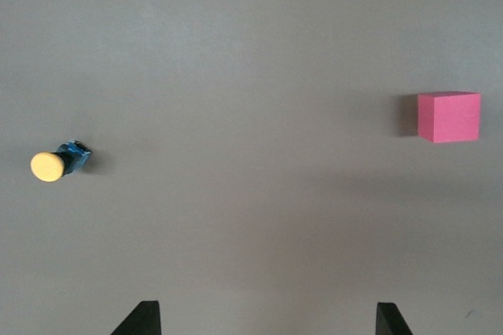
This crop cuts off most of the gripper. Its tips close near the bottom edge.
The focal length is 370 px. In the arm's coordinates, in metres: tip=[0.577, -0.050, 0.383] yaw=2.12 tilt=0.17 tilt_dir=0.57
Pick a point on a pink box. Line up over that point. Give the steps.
Pink box: pixel (449, 114)
Going straight down, the gripper lands at: (282, 157)
Error right in the picture ≈ 0.216 m
Error up in the picture ≈ 0.064 m
Picture right, in the arm's axes = (cos(yaw), sin(yaw)) = (cos(2.12), sin(2.12)) = (-0.522, 0.853)
Picture up, in the arm's axes = (-sin(yaw), cos(yaw)) = (-0.853, -0.522)
Move = error right * picture right + error up * picture up = 0.216 * (-0.522, 0.853) + 0.064 * (-0.853, -0.522) = (-0.167, 0.151) m
New position = tip + move = (0.577, -0.050) + (-0.167, 0.151) = (0.410, 0.101) m
Length of the move = sqrt((-0.167)^2 + 0.151^2) = 0.225 m
Lined up before the move (within 0.02 m)? 0.225 >= 0.02, so no
